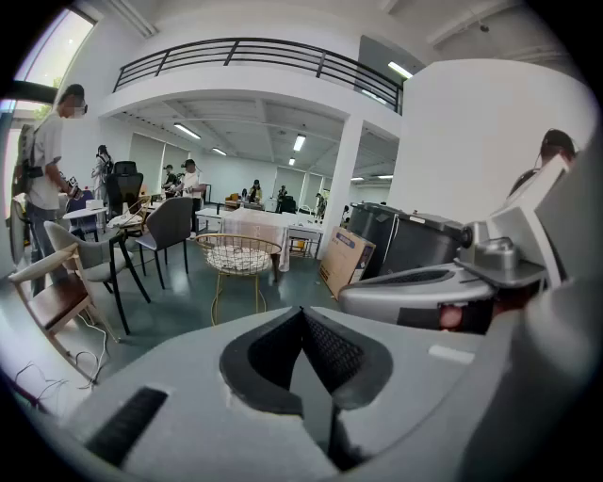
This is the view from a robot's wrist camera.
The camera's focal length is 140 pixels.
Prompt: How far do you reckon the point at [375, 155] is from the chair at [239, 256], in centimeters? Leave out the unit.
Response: 443.3

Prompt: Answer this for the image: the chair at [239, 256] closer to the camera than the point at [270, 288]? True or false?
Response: true

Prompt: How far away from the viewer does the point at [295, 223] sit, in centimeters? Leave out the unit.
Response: 228.8

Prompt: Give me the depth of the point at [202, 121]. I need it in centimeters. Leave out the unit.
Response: 264.1

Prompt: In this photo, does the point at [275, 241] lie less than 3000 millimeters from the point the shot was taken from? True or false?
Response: true

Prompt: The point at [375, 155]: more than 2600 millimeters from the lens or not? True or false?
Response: true

